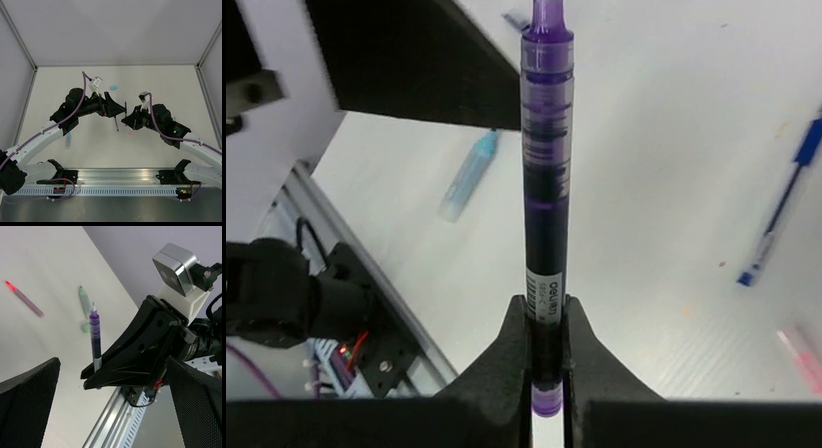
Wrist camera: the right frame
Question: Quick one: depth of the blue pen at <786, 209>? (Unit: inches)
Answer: 11.5

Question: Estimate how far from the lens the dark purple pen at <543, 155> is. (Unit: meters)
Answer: 0.093

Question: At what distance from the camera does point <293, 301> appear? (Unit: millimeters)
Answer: 428

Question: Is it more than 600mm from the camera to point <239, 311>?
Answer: no

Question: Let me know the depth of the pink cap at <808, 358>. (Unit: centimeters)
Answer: 26.3

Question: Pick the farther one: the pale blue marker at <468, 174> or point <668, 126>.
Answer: pale blue marker at <468, 174>

